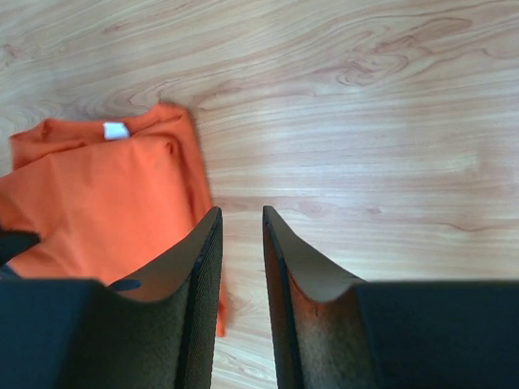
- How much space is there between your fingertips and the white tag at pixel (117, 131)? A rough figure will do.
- About 0.25 m.
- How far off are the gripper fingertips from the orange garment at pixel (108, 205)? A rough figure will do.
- 0.25 m in a straight line.
